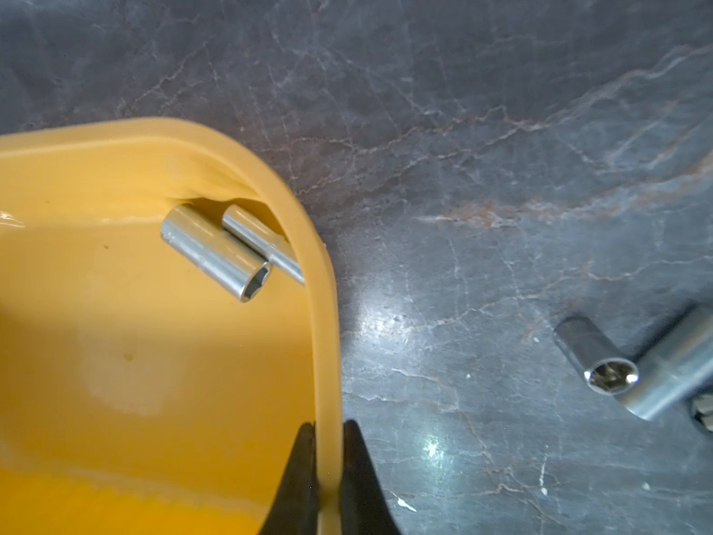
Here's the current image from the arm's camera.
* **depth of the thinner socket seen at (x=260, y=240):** 12 centimetres
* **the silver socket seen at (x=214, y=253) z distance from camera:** 12 centimetres
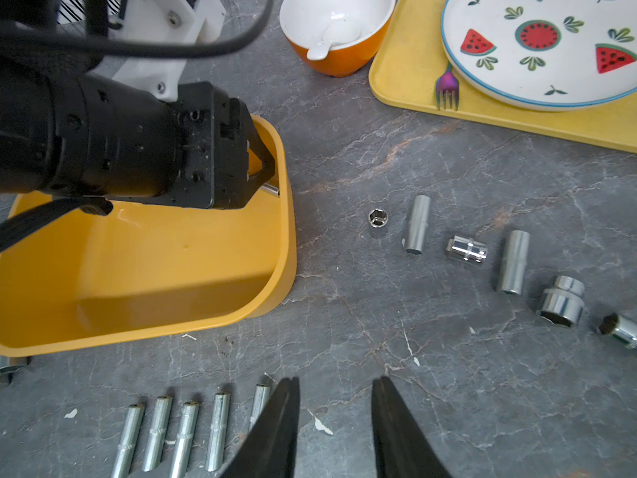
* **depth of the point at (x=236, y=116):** 17 centimetres
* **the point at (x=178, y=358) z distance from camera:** 24 centimetres
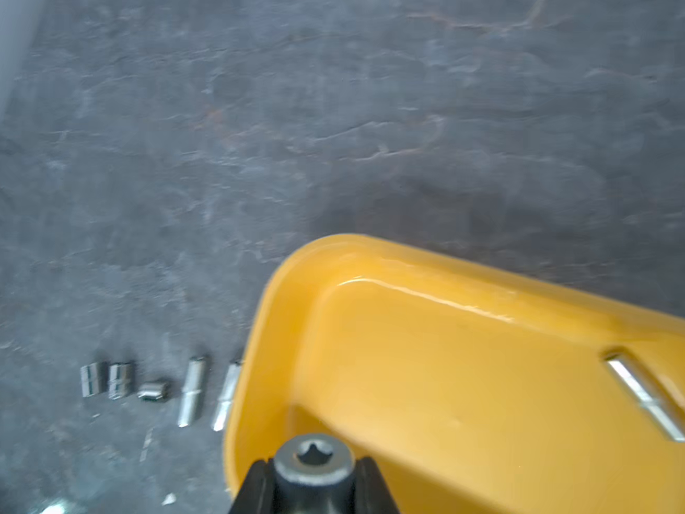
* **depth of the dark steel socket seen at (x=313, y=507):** 7 centimetres
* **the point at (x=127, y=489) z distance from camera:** 27 centimetres
